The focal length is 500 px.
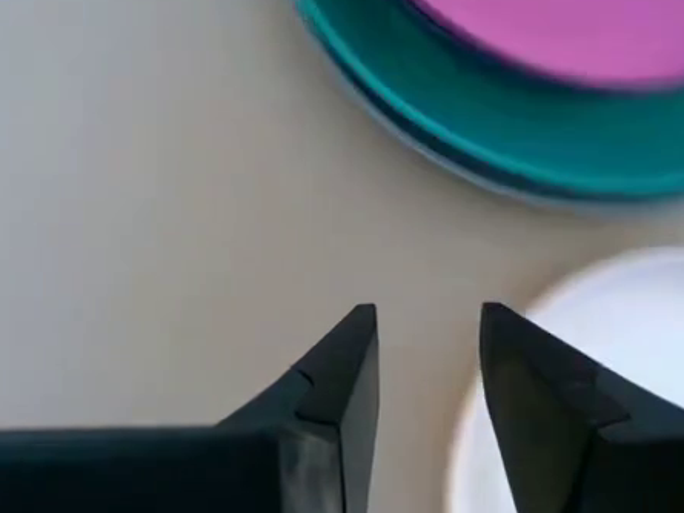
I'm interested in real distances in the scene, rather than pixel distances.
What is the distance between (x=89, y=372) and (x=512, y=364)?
0.159m

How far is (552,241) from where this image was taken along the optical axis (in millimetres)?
199

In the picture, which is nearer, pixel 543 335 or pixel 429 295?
pixel 543 335

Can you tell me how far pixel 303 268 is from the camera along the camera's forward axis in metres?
0.193

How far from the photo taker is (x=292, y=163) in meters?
0.199

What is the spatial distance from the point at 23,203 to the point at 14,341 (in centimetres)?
5.0

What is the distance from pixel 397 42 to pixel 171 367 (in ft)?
0.479

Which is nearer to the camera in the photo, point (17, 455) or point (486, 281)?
point (17, 455)

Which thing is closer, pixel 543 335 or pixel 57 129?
pixel 543 335

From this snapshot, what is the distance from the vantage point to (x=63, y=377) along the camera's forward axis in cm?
18.4

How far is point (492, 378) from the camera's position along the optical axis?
9.3cm

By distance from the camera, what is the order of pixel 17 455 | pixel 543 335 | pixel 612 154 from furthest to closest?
pixel 612 154 > pixel 543 335 > pixel 17 455

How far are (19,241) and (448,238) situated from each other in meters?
0.160

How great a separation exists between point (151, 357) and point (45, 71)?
0.385ft

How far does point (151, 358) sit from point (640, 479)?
0.170 m

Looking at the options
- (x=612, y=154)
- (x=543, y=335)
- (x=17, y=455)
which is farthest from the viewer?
(x=612, y=154)

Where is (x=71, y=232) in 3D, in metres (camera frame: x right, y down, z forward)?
(-0.099, -0.009, 0.191)

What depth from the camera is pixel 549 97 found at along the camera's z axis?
19.1 cm

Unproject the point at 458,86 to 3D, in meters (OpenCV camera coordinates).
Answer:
(0.044, -0.064, 0.185)

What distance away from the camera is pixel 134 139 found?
0.197m

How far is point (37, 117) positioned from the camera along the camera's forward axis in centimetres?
19.6

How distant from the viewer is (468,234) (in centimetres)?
19.8

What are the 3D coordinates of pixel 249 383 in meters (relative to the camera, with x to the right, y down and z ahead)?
(-0.033, 0.047, 0.187)
